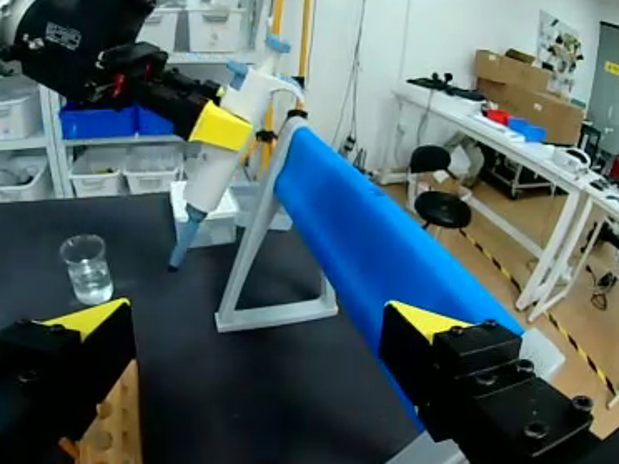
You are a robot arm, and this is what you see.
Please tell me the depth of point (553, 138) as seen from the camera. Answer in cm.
247 cm.
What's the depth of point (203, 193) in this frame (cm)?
27 cm.
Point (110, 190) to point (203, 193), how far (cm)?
170 cm.
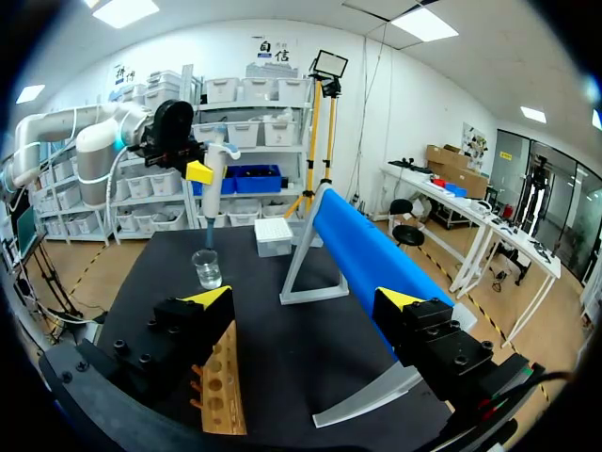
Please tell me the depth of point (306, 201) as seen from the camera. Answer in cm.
189 cm.
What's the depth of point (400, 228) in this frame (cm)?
169 cm.
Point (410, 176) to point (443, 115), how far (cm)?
195 cm.
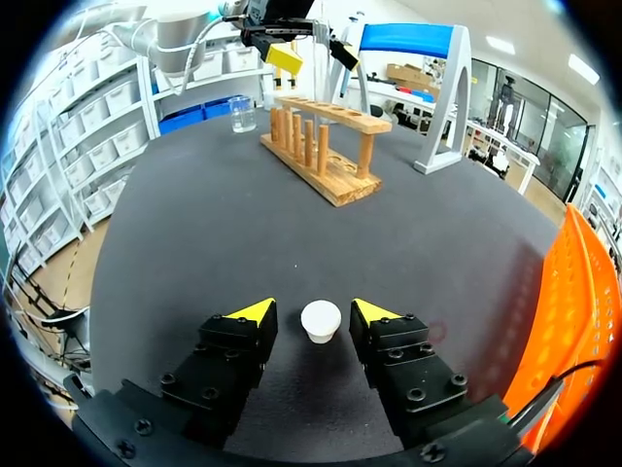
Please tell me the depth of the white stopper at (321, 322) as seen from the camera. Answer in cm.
10 cm.
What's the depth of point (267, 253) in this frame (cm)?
17 cm.
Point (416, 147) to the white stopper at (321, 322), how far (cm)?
40 cm.
